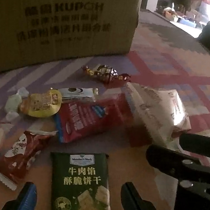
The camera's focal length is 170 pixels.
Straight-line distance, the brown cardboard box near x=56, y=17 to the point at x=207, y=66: 34.5 cm.
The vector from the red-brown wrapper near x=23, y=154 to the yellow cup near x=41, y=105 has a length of 5.9 cm.
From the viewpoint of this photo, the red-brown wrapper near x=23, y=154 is 12.3 cm away.
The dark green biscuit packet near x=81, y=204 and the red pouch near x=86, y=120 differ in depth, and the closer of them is the dark green biscuit packet.
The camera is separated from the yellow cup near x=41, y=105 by 16.7 cm.
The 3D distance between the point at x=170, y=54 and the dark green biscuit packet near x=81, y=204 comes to 33.3 cm.
